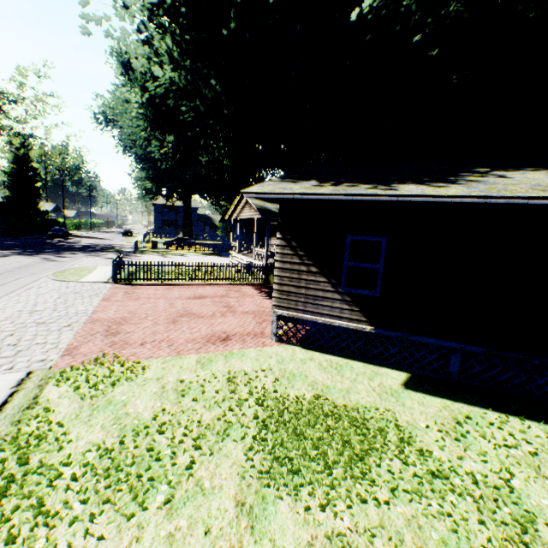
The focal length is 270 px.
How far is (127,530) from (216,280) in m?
14.8

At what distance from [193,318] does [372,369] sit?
6603 mm

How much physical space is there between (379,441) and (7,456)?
19.0 feet

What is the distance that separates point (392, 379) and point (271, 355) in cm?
325

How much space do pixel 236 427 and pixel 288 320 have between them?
4130mm

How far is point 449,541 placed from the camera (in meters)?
3.29

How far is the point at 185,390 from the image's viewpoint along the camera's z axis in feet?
19.2

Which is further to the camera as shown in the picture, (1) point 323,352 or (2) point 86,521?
(1) point 323,352

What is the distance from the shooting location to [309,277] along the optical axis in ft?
26.7

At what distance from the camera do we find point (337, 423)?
5191mm

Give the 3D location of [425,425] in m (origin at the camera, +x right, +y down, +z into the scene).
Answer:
(2.88, 2.88, 5.23)

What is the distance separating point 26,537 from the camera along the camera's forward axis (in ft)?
9.89

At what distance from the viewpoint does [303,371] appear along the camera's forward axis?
7113mm

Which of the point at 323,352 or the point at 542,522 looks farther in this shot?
the point at 323,352

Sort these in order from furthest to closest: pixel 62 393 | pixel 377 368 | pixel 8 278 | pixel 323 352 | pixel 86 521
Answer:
pixel 8 278 > pixel 323 352 > pixel 377 368 > pixel 62 393 > pixel 86 521

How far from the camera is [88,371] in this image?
6.35m

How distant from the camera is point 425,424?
538 cm

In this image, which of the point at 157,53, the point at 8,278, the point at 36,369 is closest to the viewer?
the point at 36,369

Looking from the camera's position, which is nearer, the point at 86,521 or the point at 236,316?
the point at 86,521

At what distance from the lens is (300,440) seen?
4.70m

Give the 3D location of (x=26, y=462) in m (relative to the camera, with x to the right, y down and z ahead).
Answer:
(-3.50, 2.67, 3.88)

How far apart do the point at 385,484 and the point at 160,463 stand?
3311 mm

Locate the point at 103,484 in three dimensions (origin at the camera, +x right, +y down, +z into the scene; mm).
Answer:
(-2295, 2825, 3682)
